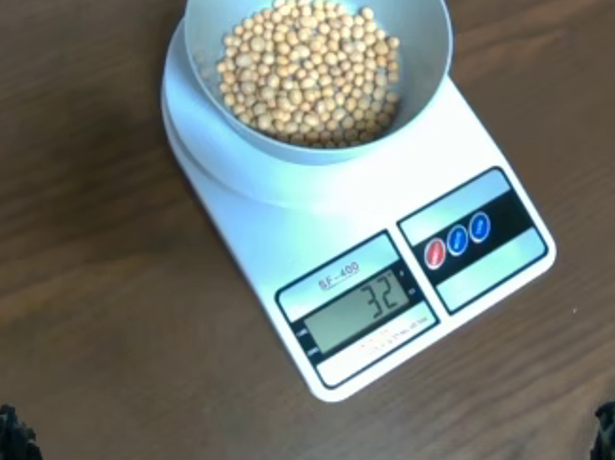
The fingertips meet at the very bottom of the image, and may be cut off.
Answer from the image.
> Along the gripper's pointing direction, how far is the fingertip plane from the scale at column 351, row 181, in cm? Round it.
22
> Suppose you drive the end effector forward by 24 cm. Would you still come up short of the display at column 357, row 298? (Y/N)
N
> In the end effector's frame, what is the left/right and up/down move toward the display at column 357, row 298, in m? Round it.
right 0.02 / down 0.09
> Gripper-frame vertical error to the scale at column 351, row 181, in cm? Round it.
down 4
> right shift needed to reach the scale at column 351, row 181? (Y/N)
Y
